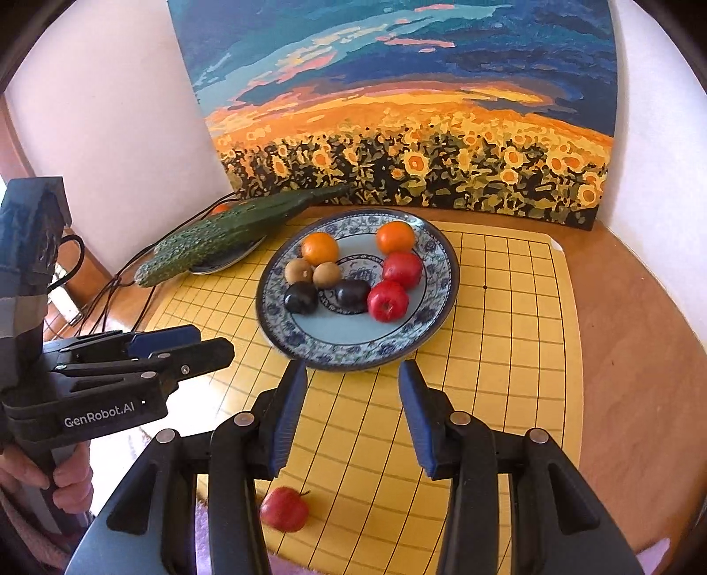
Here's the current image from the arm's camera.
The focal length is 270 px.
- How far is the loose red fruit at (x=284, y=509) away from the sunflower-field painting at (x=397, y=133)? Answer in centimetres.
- roughly 32.5 cm
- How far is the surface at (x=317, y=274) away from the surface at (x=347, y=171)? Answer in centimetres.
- roughly 14.3 cm
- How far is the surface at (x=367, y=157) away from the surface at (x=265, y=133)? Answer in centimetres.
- roughly 13.3 cm
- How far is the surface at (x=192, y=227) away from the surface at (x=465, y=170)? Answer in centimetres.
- roughly 33.5 cm
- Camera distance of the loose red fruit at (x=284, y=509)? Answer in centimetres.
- roughly 11.8 cm
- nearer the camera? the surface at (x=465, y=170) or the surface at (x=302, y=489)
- the surface at (x=302, y=489)
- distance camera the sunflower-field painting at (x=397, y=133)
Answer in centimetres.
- roughly 23.9 cm
